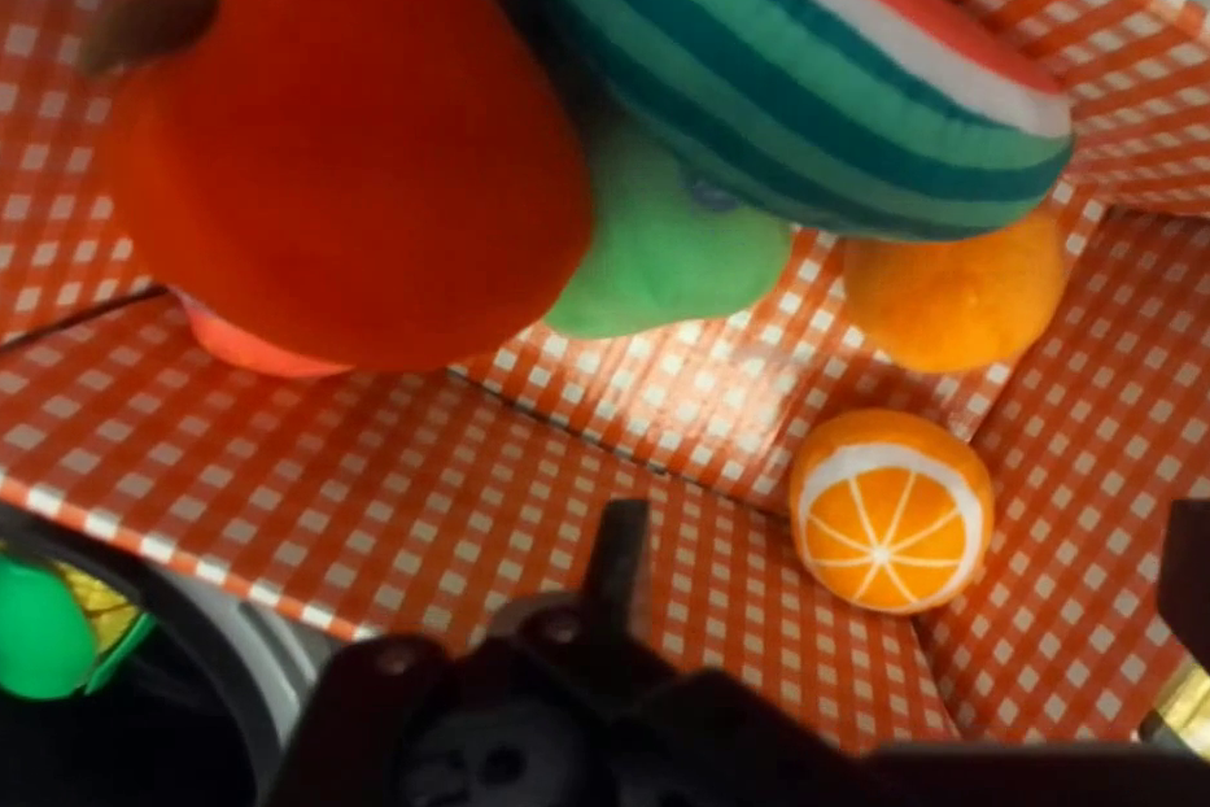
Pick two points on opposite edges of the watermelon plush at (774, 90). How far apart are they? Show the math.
True size ≈ 9.3 cm
Endpoints: (602, 90), (1055, 90)
Size in pixels = 1055 - 602 = 453 px
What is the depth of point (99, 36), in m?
0.145
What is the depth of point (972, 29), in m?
0.184
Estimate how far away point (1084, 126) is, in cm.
22.9
